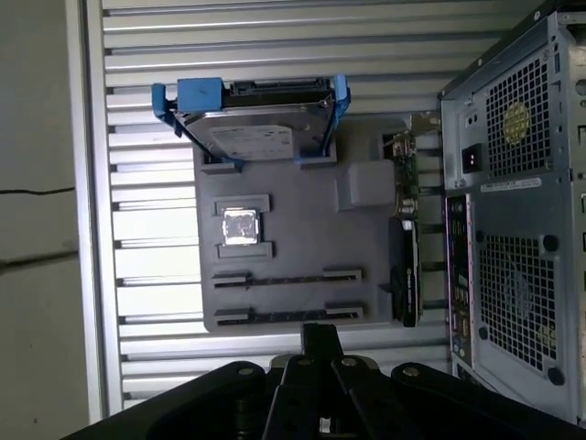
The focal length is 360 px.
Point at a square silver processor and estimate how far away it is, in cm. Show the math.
Position in the image: (241, 222)
Edges: (222, 227), (258, 227)
Span in the image = 258 - 222 = 36 px
Actual span ≈ 3.5 cm
Depth = focal length * actual span / span in the image = 360 * 3.5 / 36 = 35.0 cm
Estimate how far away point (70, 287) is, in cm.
115.0
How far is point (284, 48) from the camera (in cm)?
36.9
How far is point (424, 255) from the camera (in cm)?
37.4
